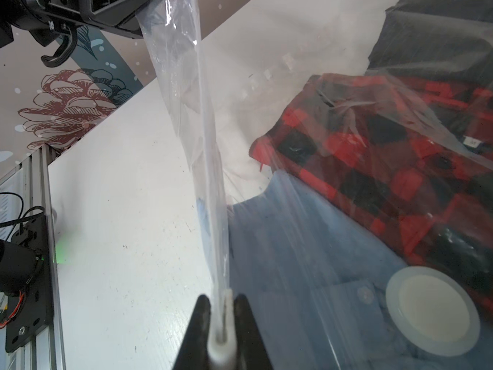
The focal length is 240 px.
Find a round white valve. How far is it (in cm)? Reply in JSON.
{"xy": [430, 306], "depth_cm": 18.2}
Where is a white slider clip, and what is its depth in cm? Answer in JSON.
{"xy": [221, 348], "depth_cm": 6.9}
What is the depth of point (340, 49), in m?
0.379
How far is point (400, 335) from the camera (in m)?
0.186
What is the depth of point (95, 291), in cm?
33.5
